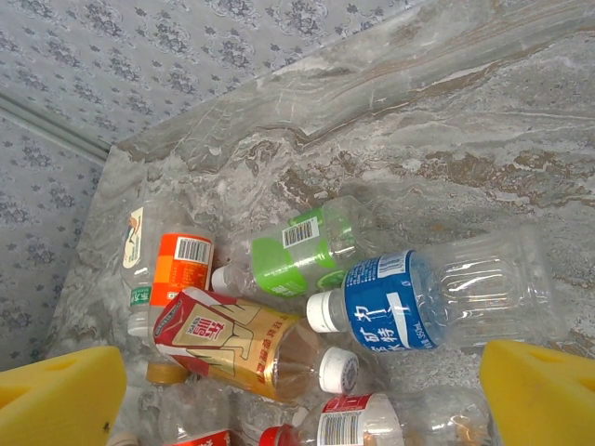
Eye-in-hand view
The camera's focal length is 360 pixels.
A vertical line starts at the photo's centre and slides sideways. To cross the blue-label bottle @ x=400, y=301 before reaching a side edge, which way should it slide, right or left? right
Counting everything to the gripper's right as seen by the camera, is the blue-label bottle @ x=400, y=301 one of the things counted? yes
